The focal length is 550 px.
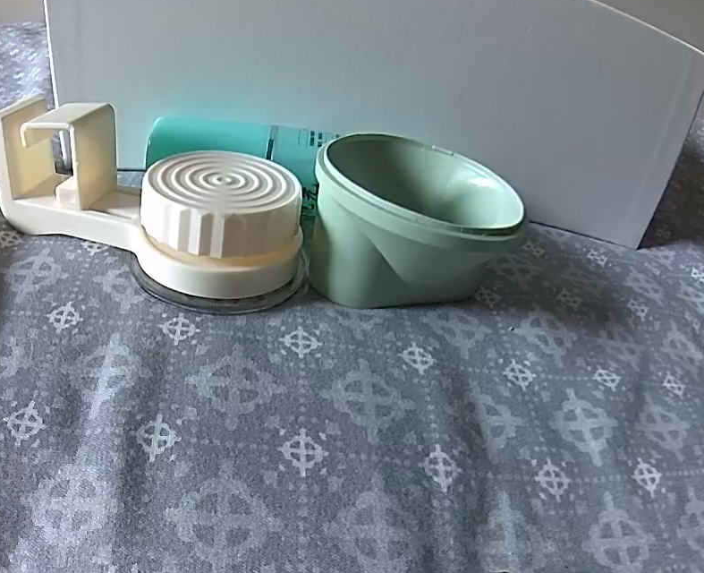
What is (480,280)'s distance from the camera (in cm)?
19.4

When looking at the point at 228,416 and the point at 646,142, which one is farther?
the point at 646,142

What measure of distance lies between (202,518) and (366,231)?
0.095m

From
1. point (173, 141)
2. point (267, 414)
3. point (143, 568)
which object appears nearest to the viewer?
point (143, 568)

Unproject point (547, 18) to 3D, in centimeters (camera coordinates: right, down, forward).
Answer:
(8.5, -11.5, 20.0)

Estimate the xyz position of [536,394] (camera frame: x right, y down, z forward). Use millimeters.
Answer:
(60, 31, 169)

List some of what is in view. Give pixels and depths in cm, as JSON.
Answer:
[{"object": "teal tube", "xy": [222, 138], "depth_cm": 20.9}, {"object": "pale green cup", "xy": [408, 235], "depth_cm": 16.2}, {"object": "round ribbed cap", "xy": [216, 216], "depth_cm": 15.5}, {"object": "white box", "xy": [364, 82], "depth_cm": 21.8}]

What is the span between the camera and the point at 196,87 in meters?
0.214

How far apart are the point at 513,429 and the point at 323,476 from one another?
2.44 inches

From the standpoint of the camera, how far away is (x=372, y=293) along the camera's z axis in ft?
0.590

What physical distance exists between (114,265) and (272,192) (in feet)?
0.200

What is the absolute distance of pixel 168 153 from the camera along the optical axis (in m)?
0.202

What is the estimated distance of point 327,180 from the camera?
16.8 cm

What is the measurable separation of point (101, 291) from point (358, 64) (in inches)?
5.28

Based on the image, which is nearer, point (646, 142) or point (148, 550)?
point (148, 550)

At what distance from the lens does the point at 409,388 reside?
0.159 metres

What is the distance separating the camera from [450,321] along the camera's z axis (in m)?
0.187

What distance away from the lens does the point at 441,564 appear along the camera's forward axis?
118 millimetres
